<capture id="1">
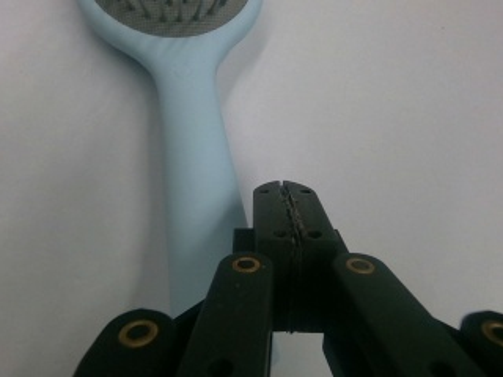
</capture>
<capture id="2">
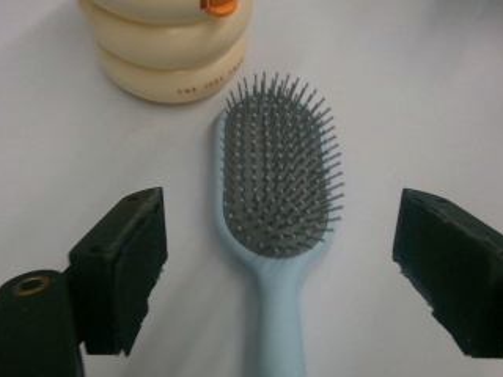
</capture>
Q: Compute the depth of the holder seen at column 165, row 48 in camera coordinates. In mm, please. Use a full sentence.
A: In this image, the depth of the holder seen at column 165, row 48 is roughly 182 mm.
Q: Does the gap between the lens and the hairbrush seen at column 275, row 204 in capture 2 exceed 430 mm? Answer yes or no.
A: No.
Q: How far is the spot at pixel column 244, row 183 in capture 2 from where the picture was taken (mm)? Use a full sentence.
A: In camera coordinates, the spot at pixel column 244, row 183 in capture 2 has a depth of 191 mm.
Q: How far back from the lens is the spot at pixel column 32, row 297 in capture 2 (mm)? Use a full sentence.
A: In camera coordinates, the spot at pixel column 32, row 297 in capture 2 has a depth of 60 mm.
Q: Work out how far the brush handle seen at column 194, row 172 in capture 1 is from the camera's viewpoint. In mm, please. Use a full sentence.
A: In camera coordinates, the brush handle seen at column 194, row 172 in capture 1 has a depth of 94 mm.
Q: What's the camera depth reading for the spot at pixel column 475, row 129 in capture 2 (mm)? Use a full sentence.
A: The z-distance from the camera to the spot at pixel column 475, row 129 in capture 2 is 260 mm.
